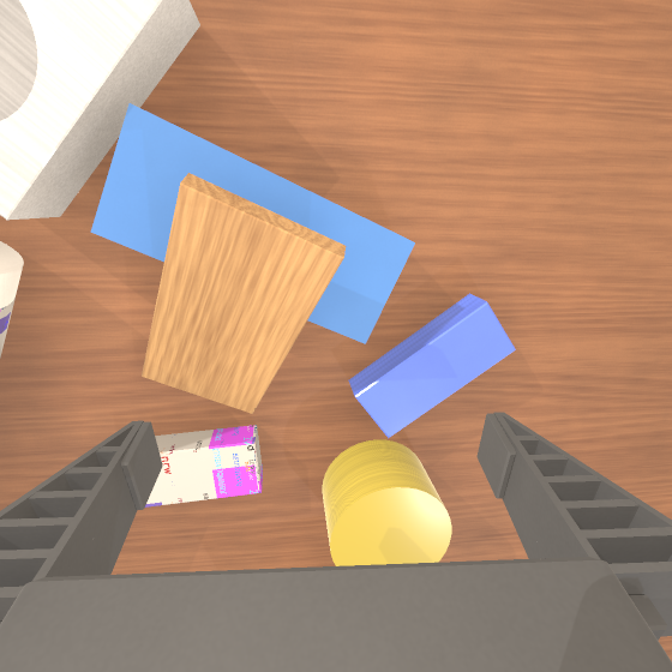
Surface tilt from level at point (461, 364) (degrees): 0°
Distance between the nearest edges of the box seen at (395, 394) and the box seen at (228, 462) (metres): 0.055 meters
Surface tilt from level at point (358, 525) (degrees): 0°
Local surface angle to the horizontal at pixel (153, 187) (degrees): 0°
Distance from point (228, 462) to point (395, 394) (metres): 0.091 meters
